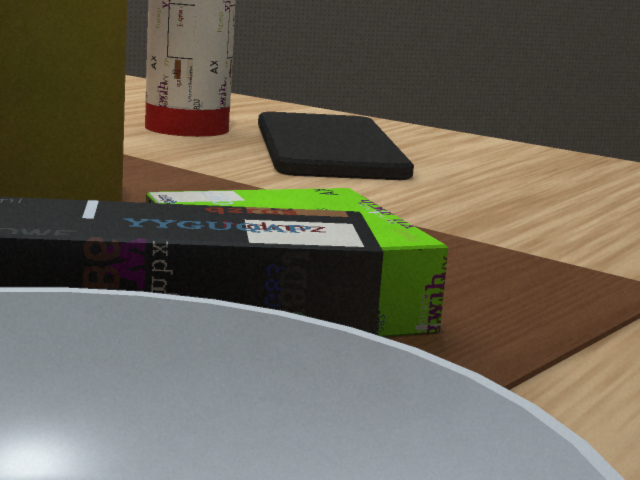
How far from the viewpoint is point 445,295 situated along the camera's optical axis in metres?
0.396

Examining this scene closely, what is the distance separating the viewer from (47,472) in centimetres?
23.4

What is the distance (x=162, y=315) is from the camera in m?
0.253

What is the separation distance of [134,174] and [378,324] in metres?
0.224

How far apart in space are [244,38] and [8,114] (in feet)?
9.411

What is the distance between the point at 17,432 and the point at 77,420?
1.2 centimetres

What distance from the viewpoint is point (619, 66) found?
3691mm

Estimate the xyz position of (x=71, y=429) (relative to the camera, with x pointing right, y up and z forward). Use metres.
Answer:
(-0.050, -0.038, 0.241)

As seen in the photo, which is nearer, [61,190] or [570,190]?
[61,190]

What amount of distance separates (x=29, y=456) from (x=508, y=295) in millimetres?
207

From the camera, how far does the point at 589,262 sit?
0.457 metres

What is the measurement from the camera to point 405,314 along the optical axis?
35.2 centimetres

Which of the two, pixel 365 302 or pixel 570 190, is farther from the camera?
pixel 570 190

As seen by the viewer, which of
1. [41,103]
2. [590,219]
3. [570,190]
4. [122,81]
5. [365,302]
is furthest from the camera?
[570,190]

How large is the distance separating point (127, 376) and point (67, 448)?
20 millimetres

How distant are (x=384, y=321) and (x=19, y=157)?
15.7cm

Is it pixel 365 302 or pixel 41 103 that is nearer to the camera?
pixel 365 302

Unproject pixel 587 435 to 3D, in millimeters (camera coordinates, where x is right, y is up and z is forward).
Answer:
(67, -49, 298)

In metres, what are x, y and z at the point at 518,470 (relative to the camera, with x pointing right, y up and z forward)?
(0.034, -0.039, 0.202)

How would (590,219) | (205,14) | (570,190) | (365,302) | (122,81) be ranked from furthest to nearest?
(205,14) > (570,190) > (590,219) > (122,81) > (365,302)

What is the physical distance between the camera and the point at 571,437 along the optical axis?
198 millimetres

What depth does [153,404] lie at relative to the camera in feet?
0.802

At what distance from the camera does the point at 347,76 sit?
3379 millimetres
